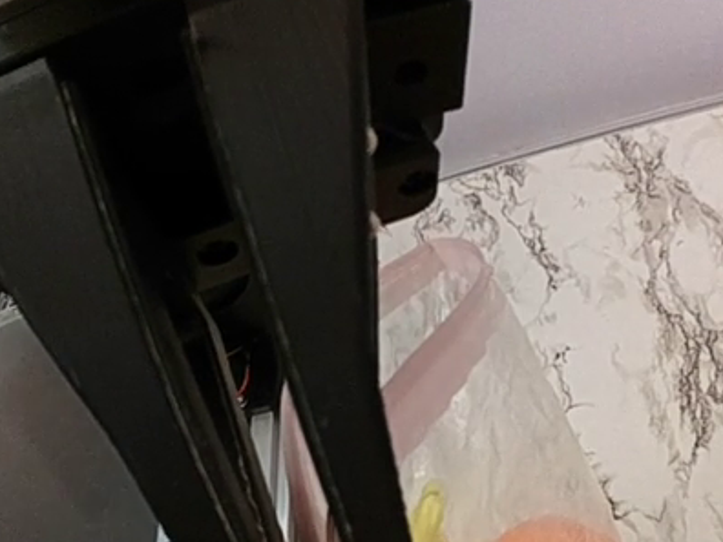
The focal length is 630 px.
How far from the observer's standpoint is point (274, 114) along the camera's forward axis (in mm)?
64

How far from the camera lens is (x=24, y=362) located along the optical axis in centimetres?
74.2

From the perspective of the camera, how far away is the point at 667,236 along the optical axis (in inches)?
20.16

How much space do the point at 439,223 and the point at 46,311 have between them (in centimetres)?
57.9

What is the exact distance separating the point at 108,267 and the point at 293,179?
2.1cm

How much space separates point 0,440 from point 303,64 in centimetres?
76.0

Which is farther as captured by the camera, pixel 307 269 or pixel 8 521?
pixel 8 521

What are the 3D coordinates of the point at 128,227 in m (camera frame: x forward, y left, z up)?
(0.070, 0.027, 0.005)

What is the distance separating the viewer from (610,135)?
2.067ft

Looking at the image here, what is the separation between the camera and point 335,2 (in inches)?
2.64

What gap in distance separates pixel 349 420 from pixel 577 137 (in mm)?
685

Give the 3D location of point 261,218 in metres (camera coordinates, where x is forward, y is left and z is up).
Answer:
(0.062, 0.010, 0.005)

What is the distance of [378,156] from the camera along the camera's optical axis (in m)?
0.11

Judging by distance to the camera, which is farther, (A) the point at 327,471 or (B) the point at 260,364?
(B) the point at 260,364

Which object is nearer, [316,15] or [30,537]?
[316,15]

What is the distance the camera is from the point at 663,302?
46.9 cm

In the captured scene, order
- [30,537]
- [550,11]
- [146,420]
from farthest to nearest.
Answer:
[550,11], [30,537], [146,420]

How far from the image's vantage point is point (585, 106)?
67.3 centimetres

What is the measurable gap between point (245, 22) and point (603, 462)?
414mm

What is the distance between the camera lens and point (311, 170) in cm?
6.3

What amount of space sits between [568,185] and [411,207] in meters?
0.52

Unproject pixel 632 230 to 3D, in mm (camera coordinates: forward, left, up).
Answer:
(531, -243, 39)

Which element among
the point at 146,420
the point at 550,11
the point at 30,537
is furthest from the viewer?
the point at 550,11
